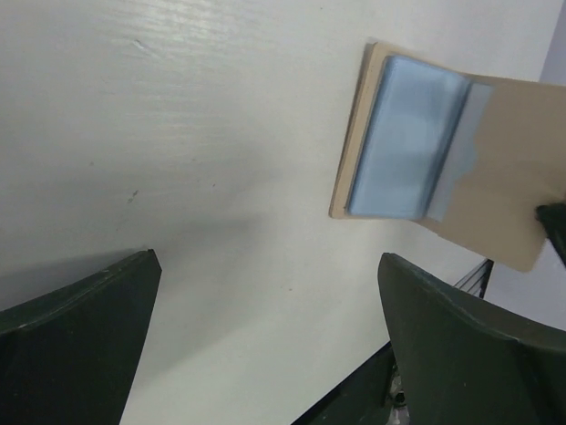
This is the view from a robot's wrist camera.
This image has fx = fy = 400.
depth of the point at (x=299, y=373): 10.9 inches
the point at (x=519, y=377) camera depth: 2.4 inches
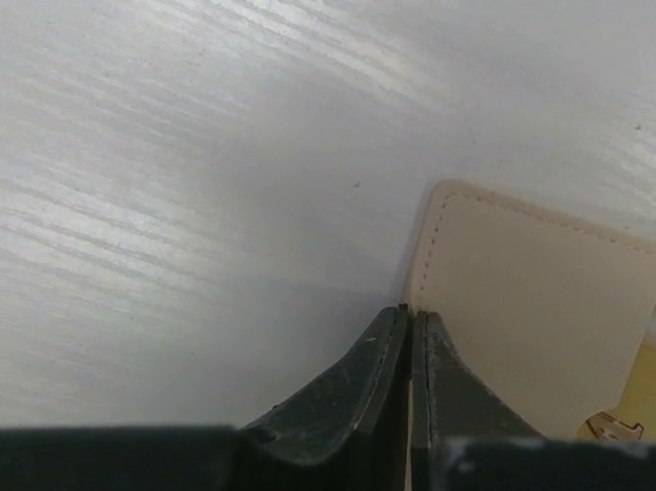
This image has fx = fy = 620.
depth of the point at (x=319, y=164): 5.6 inches
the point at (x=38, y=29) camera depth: 5.3 inches
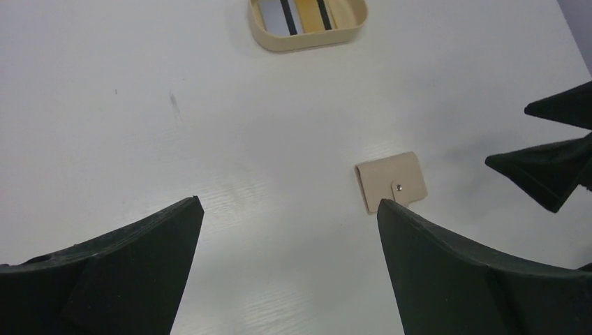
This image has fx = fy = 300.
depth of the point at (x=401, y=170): 19.2 inches
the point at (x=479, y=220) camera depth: 19.9 inches
